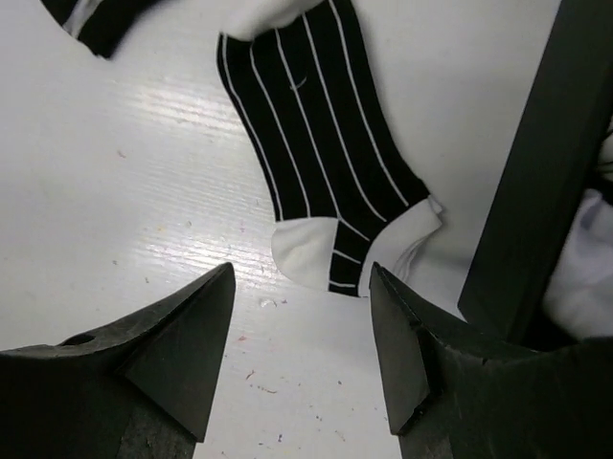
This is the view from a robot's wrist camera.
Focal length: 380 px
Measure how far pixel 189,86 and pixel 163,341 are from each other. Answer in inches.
7.7 inches
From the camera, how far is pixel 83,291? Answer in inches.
10.6 inches
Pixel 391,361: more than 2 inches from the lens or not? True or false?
true
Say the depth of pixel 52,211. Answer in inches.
10.4 inches
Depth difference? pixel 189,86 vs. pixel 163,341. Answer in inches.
6.0 inches
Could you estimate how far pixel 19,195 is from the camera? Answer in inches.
10.4 inches
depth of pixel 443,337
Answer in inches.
3.1 inches
